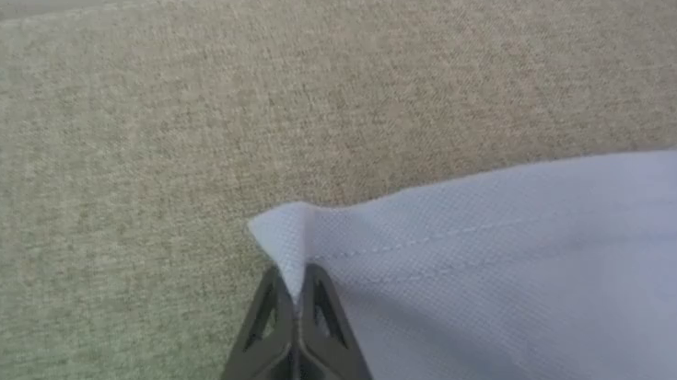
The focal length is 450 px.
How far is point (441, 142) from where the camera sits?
13.1 cm

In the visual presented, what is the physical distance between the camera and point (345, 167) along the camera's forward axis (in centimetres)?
12.6

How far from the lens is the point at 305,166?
126 mm

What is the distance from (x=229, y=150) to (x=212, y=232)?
2.4 cm

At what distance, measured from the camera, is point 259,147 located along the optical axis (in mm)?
124

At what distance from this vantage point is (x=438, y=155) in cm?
13.0

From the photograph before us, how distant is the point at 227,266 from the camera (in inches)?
4.28

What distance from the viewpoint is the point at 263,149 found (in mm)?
125

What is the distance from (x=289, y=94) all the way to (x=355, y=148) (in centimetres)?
2.4

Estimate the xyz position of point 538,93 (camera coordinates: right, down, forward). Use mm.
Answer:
(58, -28, 137)

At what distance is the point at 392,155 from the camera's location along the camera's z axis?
0.421ft

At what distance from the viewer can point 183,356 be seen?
97 mm

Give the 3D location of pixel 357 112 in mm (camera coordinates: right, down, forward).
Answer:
(5, -22, 131)

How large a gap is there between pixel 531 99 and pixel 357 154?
0.055m

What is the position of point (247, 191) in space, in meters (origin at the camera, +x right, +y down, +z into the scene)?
(-0.024, 0.001, 0.120)
